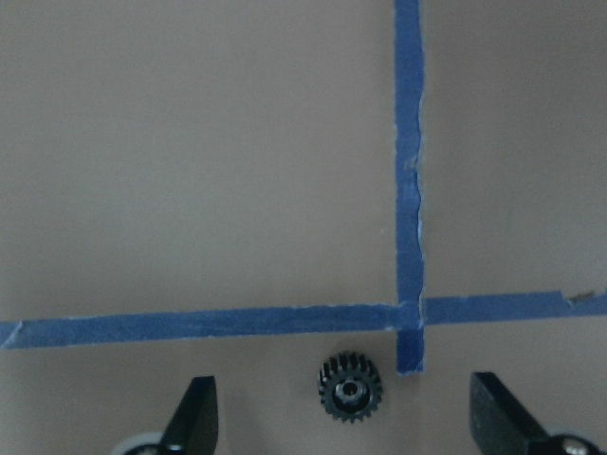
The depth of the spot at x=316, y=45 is 14.4 centimetres.
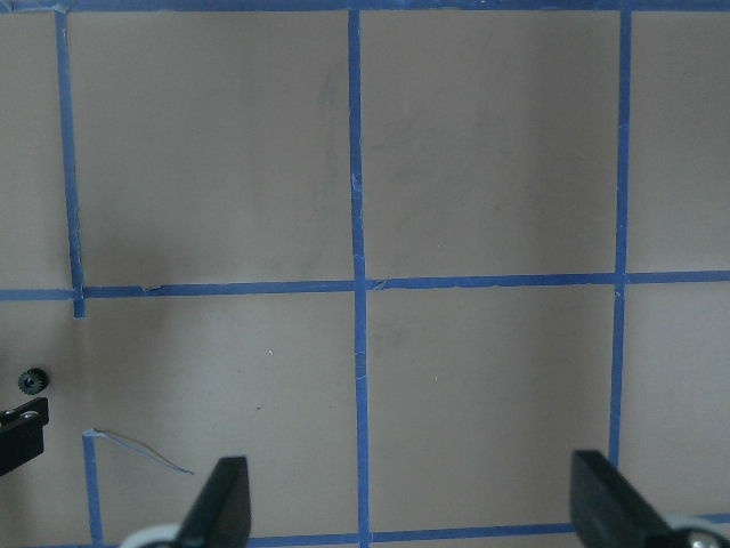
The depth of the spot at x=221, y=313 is 47.2 centimetres.
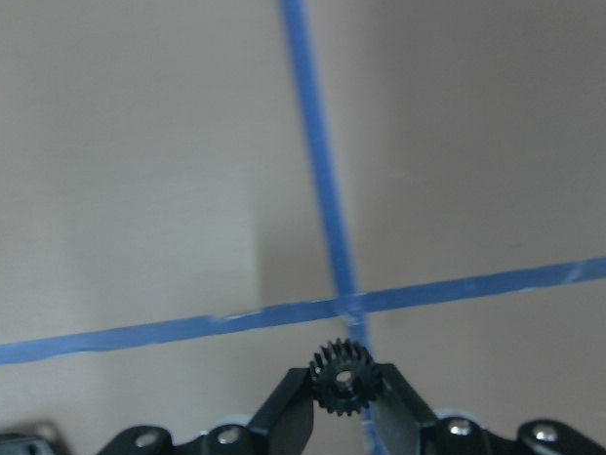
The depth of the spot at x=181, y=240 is 20.5 centimetres.
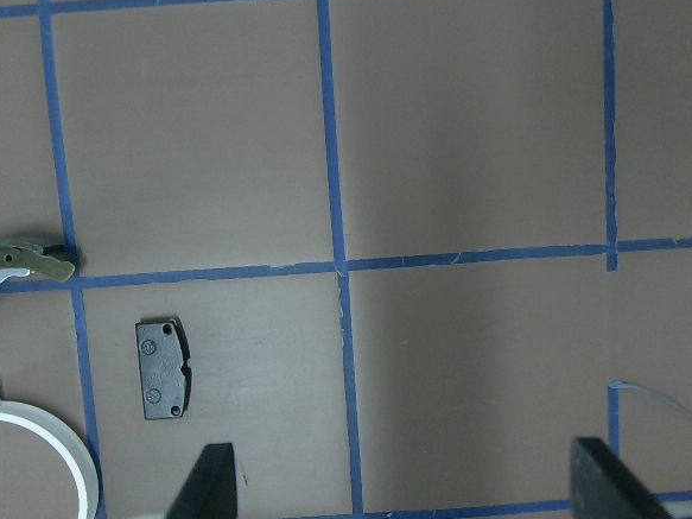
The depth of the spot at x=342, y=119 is 48.2 centimetres.
